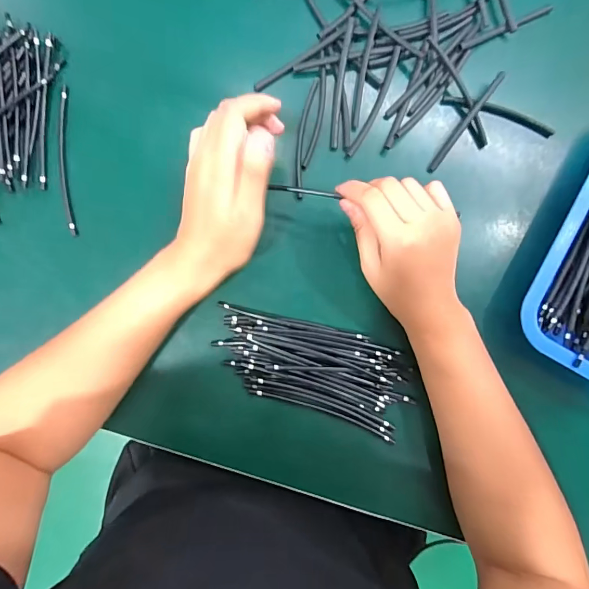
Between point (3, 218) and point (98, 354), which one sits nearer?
point (98, 354)

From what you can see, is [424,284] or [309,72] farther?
[309,72]

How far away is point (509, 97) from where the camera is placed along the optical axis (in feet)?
2.239

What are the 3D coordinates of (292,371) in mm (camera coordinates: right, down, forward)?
(-2, 70, 363)

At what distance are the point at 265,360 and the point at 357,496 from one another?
0.495ft

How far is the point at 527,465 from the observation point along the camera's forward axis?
0.322m

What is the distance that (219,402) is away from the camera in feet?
1.197

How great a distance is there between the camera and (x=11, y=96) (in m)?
0.362

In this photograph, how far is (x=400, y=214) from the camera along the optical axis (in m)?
0.309

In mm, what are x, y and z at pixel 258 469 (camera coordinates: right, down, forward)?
(-32, 158, 362)

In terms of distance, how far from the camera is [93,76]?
549 millimetres

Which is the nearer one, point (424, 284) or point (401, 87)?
point (424, 284)

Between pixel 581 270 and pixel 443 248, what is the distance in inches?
5.90

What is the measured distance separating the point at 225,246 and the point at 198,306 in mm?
87

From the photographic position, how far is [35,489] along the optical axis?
0.293 m

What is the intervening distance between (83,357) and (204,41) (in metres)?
0.521

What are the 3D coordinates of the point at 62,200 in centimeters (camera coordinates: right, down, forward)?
(-21.2, -8.6, 36.5)

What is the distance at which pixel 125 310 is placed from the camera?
31.0 cm

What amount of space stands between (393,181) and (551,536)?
29.8cm

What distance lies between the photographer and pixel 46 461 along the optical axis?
0.310 metres

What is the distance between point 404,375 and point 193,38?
0.564 m
